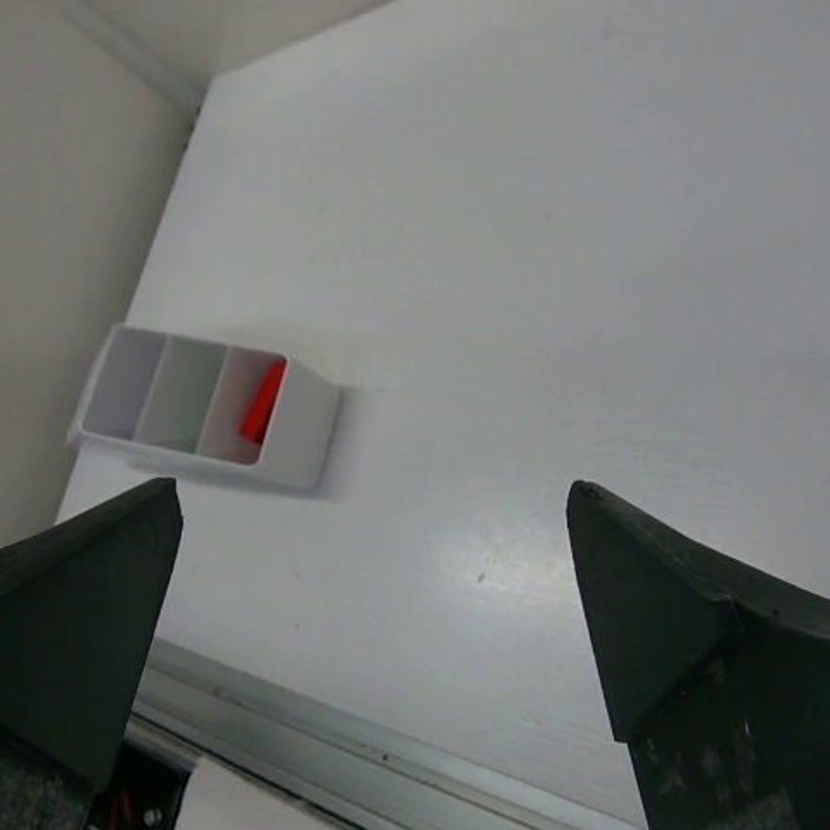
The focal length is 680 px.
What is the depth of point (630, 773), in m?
0.109
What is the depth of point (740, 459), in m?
0.378
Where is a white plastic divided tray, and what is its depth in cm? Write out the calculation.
Pixel: (168, 398)
Edges: (87, 387), (330, 431)
Size in pixels = sqrt((330 - 87)^2 + (431 - 387)^2) = 247 px
Physical size ≈ 20.0 cm
Distance from the camera = focal length * physical size / size in pixels = 680 * 20.0 / 247 = 55.1 cm
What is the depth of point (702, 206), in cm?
44.3
